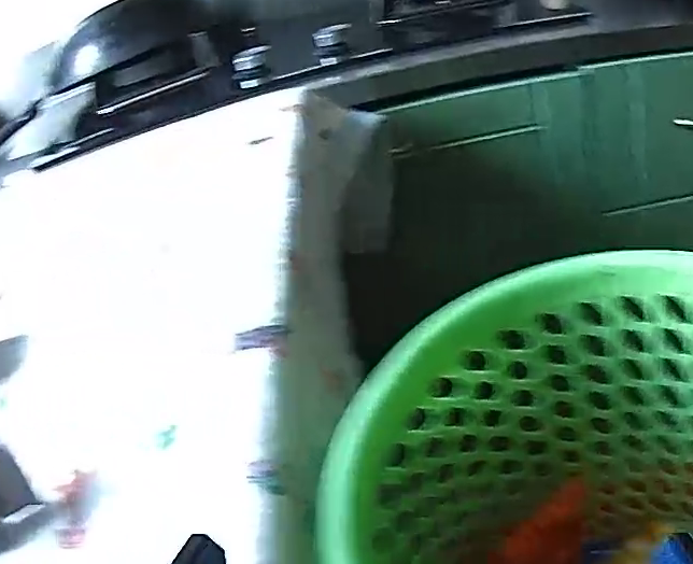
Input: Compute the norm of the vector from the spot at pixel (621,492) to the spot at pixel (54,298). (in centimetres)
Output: ~41.0 centimetres.
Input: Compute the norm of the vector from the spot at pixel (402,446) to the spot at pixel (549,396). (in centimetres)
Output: ~10.7 centimetres.
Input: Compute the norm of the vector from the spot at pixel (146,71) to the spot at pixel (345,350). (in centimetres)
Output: ~67.9 centimetres.
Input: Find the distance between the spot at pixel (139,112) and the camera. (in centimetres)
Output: ~87.1 centimetres.
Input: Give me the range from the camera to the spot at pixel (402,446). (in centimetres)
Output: ~29.8 centimetres.
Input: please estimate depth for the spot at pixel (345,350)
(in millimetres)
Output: ~427 millimetres.
